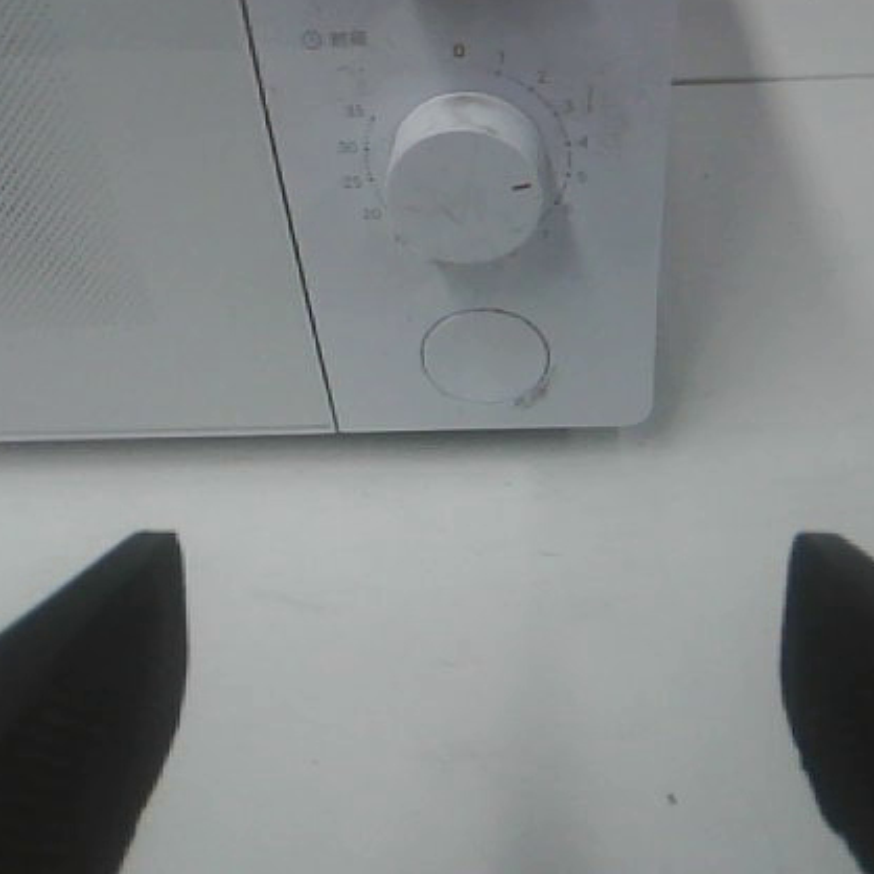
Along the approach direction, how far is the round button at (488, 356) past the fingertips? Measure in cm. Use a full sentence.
Along the gripper's pointing direction, the round button at (488, 356) lies ahead of the fingertips by 16.5 cm.

